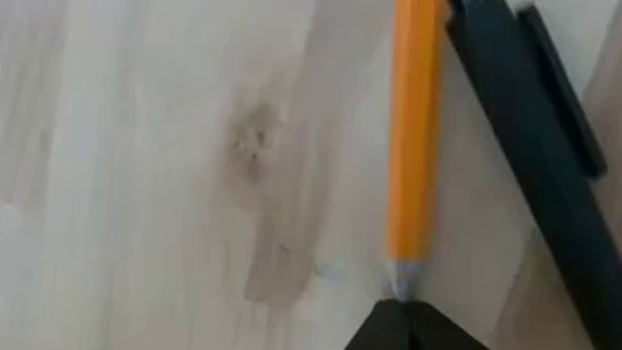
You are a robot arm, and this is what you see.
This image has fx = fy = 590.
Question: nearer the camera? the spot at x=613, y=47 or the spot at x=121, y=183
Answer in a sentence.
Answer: The spot at x=613, y=47 is closest.

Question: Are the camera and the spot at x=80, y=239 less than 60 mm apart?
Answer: No

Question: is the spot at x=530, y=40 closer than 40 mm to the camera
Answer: No

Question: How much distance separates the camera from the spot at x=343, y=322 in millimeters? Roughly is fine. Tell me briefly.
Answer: 109 mm, roughly.

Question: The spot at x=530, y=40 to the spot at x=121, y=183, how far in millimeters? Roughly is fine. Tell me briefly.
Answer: About 78 mm apart.

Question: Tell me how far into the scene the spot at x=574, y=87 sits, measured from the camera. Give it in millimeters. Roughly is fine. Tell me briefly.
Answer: Roughly 95 mm.

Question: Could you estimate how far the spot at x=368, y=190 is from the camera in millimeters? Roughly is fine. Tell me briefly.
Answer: Close to 105 mm.

